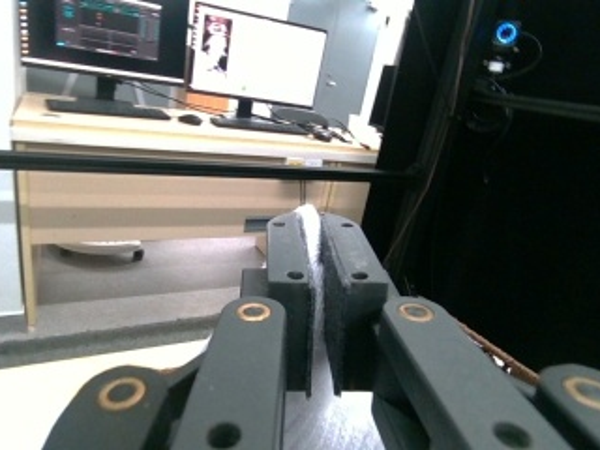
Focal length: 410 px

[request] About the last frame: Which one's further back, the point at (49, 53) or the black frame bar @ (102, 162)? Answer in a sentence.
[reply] Given the point at (49, 53) and the black frame bar @ (102, 162), the farther one from the lens is the point at (49, 53).
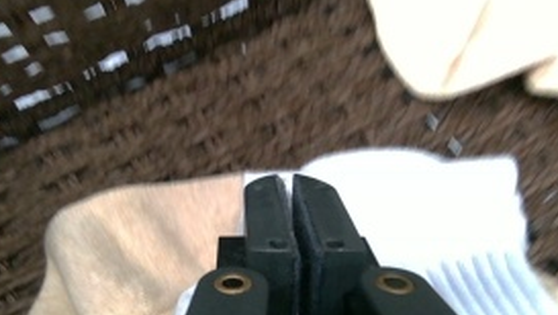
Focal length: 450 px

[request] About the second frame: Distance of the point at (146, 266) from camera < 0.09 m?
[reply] Nope
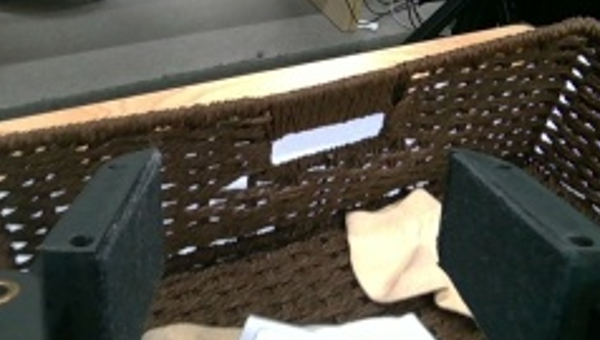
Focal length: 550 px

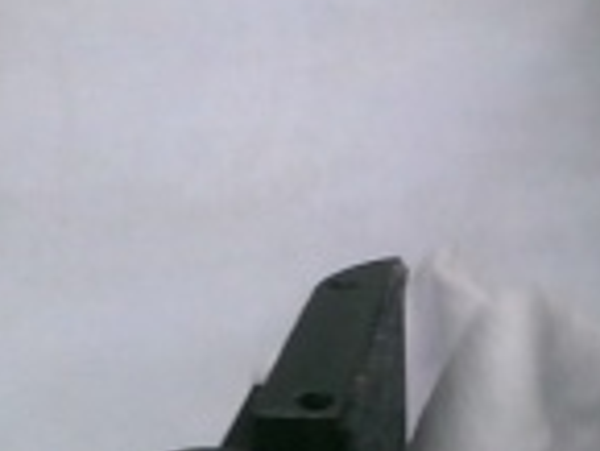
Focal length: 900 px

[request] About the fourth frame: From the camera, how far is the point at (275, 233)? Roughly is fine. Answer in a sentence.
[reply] Along the camera's viewing axis, the point at (275, 233) is 0.2 m out.
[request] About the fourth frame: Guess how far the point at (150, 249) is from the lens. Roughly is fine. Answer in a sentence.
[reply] In camera coordinates, the point at (150, 249) has a depth of 0.2 m.
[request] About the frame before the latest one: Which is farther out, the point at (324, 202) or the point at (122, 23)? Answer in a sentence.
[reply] Out of the point at (324, 202) and the point at (122, 23), the one further from the camera is the point at (122, 23).
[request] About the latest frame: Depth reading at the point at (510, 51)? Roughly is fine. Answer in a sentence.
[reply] The point at (510, 51) appears at a camera distance of 0.3 m.
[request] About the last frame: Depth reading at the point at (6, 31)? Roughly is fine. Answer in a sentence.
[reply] From the lens, the point at (6, 31) is about 0.3 m away.
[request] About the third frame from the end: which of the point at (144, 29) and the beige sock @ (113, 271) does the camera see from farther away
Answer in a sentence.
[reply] Between the point at (144, 29) and the beige sock @ (113, 271), the greater distance from the camera belongs to the point at (144, 29).
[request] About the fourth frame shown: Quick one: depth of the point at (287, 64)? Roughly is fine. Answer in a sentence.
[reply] In camera coordinates, the point at (287, 64) has a depth of 0.3 m.
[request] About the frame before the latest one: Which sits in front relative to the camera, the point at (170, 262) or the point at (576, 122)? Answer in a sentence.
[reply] The nearer to the camera, of the point at (170, 262) and the point at (576, 122), is the point at (170, 262).
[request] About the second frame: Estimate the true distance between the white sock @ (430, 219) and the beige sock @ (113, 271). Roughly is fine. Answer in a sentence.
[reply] The Euclidean distance from the white sock @ (430, 219) to the beige sock @ (113, 271) measures 0.1 m.
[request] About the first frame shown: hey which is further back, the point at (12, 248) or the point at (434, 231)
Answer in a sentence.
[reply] In terms of distance to the camera, between the point at (12, 248) and the point at (434, 231) the larger belongs to the point at (434, 231).
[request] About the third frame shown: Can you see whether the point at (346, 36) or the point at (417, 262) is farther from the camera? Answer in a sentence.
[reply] Depth comparison of the point at (346, 36) and the point at (417, 262): the farther is the point at (346, 36).
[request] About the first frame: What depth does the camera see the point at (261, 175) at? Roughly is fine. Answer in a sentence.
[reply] In camera coordinates, the point at (261, 175) has a depth of 1.3 m.
